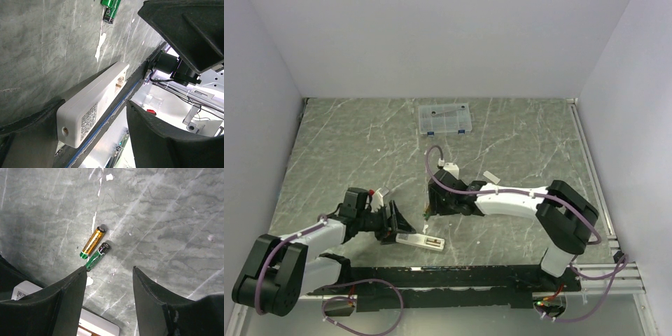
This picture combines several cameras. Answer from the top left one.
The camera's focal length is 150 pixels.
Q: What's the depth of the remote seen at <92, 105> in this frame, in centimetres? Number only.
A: 13.7
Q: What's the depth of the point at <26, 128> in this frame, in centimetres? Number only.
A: 7.5
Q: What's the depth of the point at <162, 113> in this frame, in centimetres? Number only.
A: 121.7
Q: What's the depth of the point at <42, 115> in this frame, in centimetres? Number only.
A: 9.6
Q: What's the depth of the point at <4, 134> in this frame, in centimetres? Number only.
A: 6.3
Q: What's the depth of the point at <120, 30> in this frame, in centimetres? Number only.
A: 19.7
